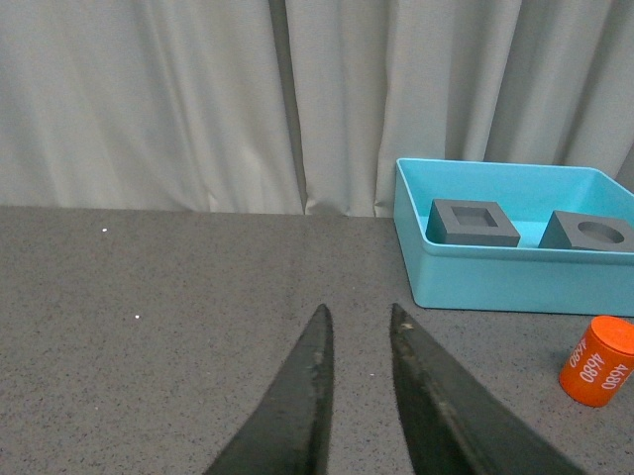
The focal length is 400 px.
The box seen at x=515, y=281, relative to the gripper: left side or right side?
right
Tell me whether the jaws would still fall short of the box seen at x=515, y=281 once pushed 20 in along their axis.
No.
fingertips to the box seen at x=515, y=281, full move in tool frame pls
Right 8.6 in, then down 7.8 in, then forward 11.4 in.
